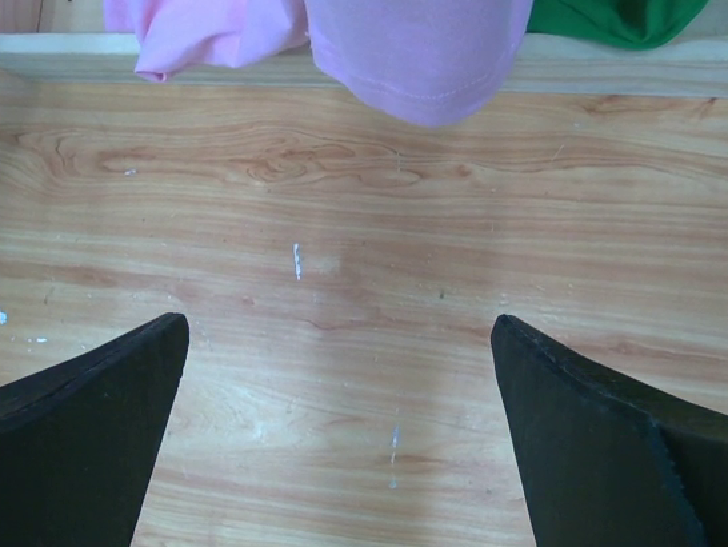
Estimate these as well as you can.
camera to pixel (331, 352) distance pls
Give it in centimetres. 37.6 centimetres.
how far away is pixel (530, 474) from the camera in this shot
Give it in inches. 4.8 inches.
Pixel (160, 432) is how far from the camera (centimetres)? 13.3 centimetres.
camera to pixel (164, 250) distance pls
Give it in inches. 15.8 inches.
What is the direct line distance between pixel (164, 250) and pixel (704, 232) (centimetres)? 38.5 centimetres.
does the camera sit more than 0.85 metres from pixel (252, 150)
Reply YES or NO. NO.
